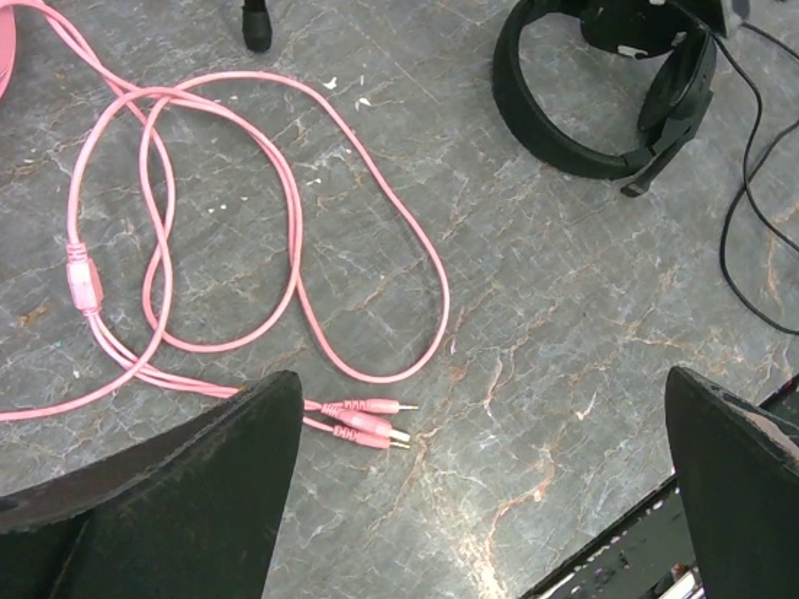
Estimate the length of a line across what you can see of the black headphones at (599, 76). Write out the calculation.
Real span ≈ 16.5 cm
Edge pixels: (511, 10), (685, 141)
Span in pixels = √((685 − 511)² + (141 − 10)²) = 218 px
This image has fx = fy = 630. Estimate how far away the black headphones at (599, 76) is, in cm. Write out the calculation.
Depth = focal length × real span / span in pixels = 630 × 16.5 / 218 = 47.7 cm
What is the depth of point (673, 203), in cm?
51.3
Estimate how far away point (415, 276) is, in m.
0.41
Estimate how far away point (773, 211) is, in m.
0.56
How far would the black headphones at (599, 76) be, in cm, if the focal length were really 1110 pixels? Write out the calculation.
Depth = focal length × real span / span in pixels = 1110 × 16.5 / 218 = 84.0 cm
